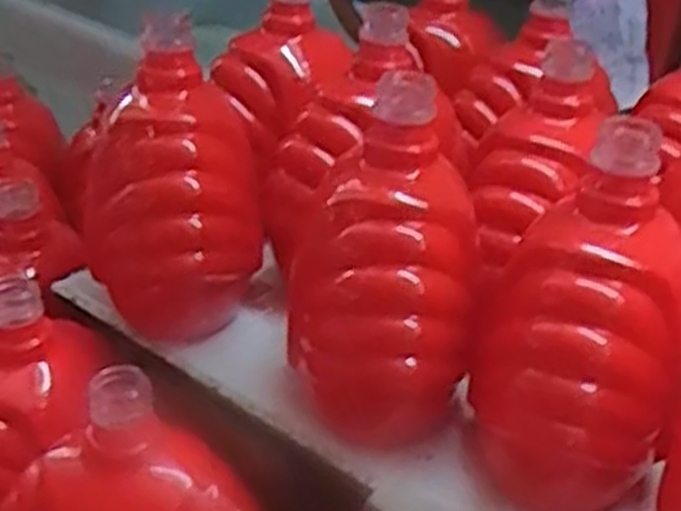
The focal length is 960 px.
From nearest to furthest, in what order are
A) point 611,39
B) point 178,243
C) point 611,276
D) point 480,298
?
point 611,276 → point 480,298 → point 178,243 → point 611,39

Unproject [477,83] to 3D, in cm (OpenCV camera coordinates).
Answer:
(8.9, -11.2, 62.3)

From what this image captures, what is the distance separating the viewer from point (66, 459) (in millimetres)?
468

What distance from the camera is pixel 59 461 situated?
1.545 feet

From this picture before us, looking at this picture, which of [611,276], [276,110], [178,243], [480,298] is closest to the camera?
[611,276]

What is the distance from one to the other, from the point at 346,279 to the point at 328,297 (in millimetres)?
14

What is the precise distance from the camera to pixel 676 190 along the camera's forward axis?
499mm

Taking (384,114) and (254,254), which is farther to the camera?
(254,254)

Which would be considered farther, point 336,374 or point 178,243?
point 178,243

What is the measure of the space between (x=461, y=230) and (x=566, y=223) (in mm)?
49

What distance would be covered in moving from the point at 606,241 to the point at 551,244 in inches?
0.89

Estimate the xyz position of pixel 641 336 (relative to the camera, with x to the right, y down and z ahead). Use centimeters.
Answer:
(12.2, 3.3, 38.4)

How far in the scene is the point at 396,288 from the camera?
41.9 centimetres

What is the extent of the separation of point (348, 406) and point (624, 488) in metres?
0.131

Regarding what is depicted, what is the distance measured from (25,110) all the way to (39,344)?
13.15 inches

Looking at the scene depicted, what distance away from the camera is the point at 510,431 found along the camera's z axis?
41.1 cm

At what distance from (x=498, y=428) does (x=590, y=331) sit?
63 mm

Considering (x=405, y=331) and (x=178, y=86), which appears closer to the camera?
(x=405, y=331)

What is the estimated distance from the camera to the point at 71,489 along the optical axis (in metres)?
0.476

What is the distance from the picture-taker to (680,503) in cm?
36.8

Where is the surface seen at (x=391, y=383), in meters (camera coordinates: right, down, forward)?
(0.023, 0.058, 0.436)

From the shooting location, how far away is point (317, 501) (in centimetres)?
48.5

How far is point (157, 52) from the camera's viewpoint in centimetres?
50.3
